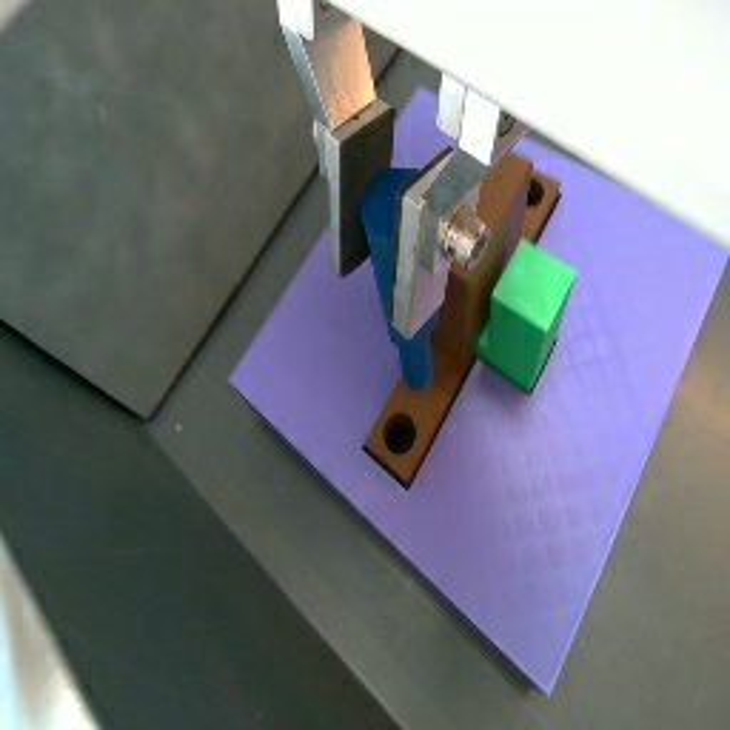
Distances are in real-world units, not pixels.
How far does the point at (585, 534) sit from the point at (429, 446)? It's about 8.8 centimeters.
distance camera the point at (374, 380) The camera is 28.2 centimeters from the point at (374, 380).
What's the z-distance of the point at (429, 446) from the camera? Roughly 26.2 centimeters.
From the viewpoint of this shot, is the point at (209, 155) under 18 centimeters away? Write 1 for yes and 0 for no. 0
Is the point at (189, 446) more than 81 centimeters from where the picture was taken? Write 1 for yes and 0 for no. 0
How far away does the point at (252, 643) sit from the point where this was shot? About 24.4 centimeters from the camera.
